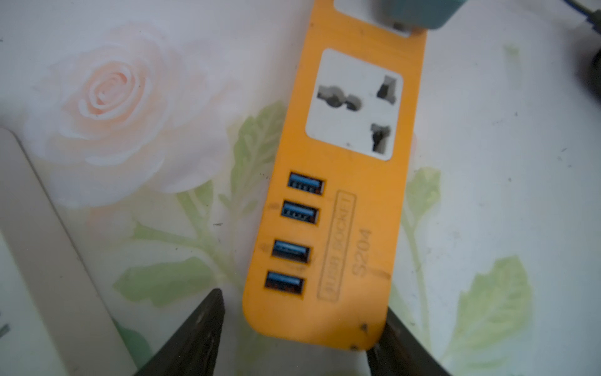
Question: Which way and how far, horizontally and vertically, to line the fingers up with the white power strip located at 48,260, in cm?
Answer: Left by 10.1 centimetres; up by 2.2 centimetres.

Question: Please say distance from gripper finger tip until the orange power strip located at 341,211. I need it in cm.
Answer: 4.8 centimetres.

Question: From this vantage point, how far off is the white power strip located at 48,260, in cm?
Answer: 8.7 centimetres.

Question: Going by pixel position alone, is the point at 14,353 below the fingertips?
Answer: Yes.

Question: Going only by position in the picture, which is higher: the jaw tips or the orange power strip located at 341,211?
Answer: The orange power strip located at 341,211.

